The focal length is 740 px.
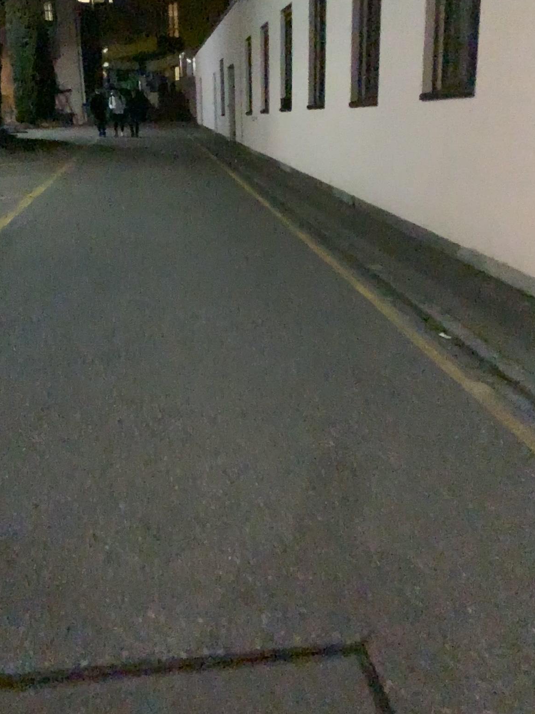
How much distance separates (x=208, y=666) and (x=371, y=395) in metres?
1.94

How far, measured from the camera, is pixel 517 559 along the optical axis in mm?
2374

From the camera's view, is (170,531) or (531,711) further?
(170,531)

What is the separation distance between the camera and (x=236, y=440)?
314cm

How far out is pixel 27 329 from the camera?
443 cm

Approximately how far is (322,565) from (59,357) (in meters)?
2.23

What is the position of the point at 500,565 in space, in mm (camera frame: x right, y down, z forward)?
(722, 648, 2337)

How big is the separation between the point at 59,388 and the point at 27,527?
4.03 feet

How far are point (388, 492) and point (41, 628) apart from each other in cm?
131

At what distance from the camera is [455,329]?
456 cm

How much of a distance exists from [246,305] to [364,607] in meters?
3.07

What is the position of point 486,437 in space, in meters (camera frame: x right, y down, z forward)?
(0.94, 0.34, 3.21)

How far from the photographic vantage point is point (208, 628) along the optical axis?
204cm

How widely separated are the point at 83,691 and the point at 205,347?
256cm

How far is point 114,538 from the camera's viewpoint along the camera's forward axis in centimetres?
243

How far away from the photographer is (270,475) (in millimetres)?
2864

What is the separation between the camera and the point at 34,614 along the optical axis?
207 centimetres

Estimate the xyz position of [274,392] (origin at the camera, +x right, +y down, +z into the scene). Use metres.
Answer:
(0.03, 0.17, 3.65)

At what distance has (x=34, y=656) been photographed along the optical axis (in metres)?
1.93
